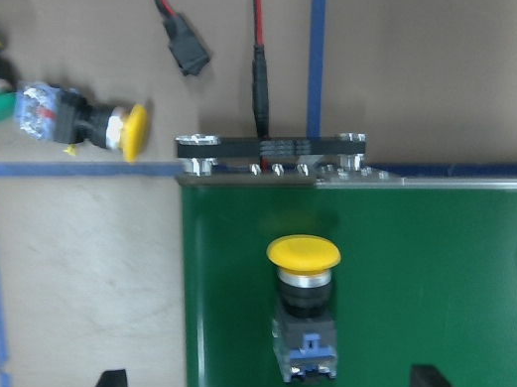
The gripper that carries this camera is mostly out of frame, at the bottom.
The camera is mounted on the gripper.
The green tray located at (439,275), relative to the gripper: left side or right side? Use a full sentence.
Compared with the jaws, the green tray located at (439,275) is off to the right.
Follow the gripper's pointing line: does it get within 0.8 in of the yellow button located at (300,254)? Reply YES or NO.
NO
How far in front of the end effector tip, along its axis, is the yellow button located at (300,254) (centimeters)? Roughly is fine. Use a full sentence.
For the fingertips to be even with the yellow button located at (300,254), the arm must advance 10 cm.
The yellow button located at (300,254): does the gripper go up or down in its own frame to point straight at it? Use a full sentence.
In the end effector's frame, pointing straight at the yellow button located at (300,254) requires the gripper to move up.
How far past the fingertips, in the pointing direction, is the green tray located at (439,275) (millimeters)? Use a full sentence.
Only counting the approach direction, the green tray located at (439,275) is forward of the fingertip plane by 130 mm.
